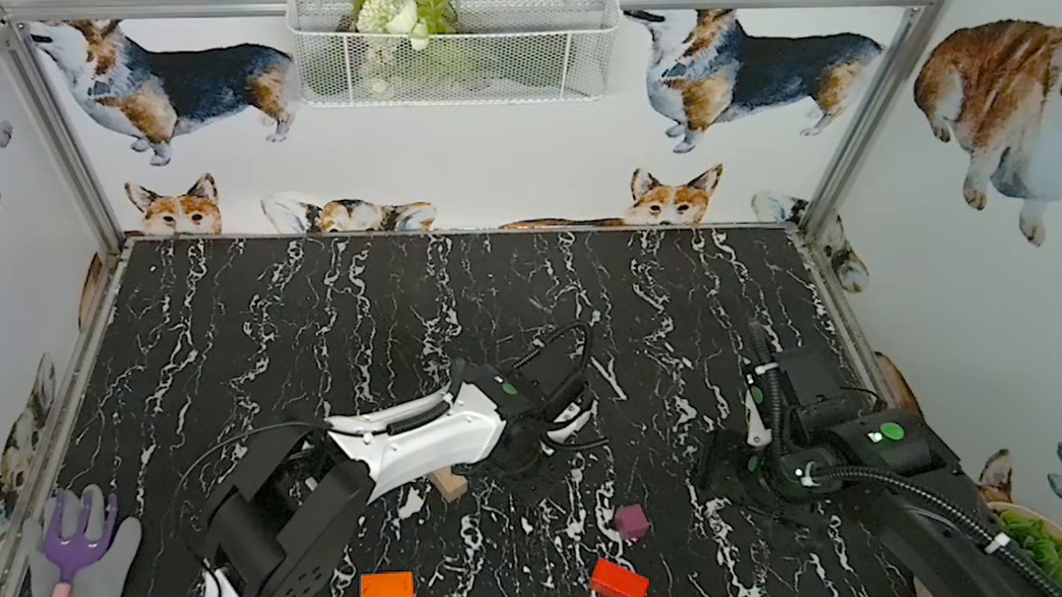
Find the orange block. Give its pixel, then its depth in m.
(380, 591), 0.851 m
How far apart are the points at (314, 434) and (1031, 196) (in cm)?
85.0
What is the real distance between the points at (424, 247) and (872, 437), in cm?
78.5
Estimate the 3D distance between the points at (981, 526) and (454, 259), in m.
0.821
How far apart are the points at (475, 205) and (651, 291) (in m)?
0.325
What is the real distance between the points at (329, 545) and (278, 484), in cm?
8.1
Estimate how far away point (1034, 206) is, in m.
0.838
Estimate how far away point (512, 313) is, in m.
1.144
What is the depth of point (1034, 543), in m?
0.767
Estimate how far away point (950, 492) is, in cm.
50.8
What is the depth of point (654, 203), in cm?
125.6
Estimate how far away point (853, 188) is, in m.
1.183
